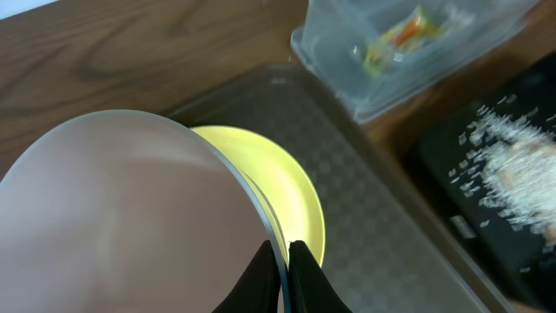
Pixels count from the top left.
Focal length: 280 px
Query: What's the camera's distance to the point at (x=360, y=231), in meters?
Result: 0.262 meters
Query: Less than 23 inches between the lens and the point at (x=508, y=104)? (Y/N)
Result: Y
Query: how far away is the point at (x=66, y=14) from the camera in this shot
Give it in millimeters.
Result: 316 millimeters
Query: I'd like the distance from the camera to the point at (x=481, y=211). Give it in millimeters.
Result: 285 millimeters
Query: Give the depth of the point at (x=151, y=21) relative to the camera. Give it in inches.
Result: 12.9 inches
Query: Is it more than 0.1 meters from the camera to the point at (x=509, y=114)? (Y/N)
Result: Y
